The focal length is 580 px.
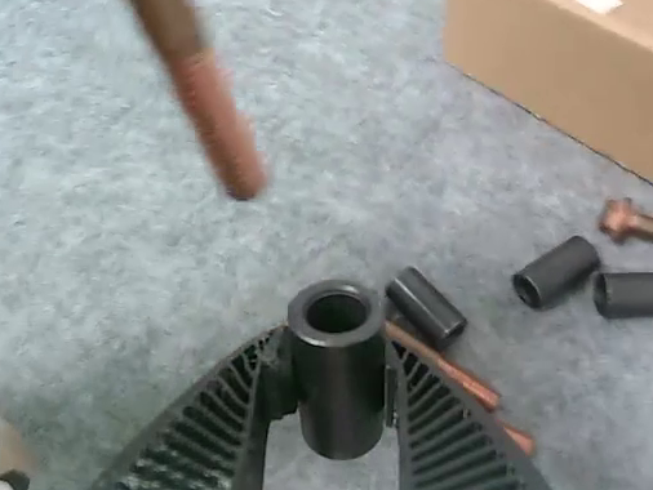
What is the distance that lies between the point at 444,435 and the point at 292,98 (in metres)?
0.258

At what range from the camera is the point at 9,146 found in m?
0.325

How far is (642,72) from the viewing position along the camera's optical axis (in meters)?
0.237

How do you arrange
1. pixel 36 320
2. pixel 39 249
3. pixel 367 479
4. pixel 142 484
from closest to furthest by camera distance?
pixel 142 484
pixel 367 479
pixel 36 320
pixel 39 249

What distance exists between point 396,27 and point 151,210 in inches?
7.05

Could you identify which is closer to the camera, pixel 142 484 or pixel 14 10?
pixel 142 484

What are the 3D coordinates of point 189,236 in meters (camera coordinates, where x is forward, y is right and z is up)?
(0.283, -0.065, 0.004)

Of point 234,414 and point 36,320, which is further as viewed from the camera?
point 36,320

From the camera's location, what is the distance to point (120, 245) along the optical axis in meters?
0.284

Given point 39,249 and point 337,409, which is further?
point 39,249

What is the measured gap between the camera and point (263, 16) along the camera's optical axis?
36.6cm

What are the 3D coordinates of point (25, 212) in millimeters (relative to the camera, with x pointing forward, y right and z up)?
(300, -149, 16)

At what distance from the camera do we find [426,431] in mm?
98

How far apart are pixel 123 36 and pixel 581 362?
0.314 m

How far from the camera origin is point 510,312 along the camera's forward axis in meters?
0.248

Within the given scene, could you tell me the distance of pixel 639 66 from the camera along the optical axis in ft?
0.776

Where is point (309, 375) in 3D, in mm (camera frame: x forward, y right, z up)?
(116, -3, -26)

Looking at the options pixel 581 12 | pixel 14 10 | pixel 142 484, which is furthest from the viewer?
pixel 14 10

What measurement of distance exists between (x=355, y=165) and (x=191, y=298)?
4.09 inches

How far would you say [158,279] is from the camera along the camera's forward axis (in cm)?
27.3

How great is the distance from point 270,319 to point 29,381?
0.103 metres

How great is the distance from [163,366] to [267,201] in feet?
0.301

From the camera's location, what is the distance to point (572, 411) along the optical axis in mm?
225
